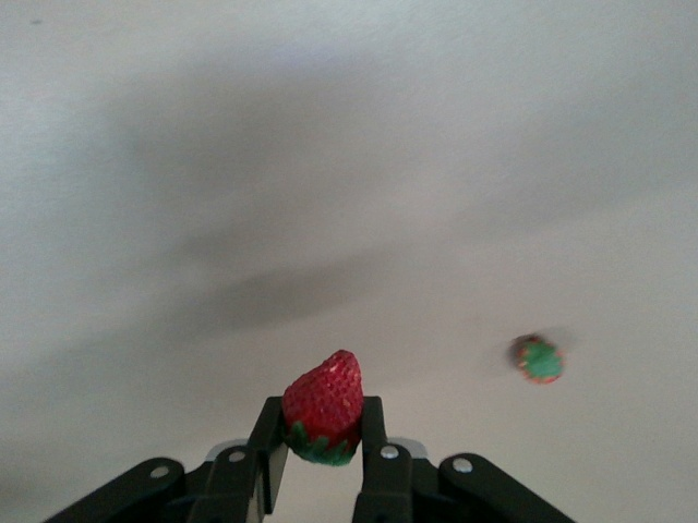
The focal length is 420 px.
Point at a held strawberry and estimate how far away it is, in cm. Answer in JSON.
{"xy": [323, 400], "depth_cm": 14.6}
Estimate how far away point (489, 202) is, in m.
0.261
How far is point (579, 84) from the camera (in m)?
0.231
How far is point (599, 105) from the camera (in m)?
0.237
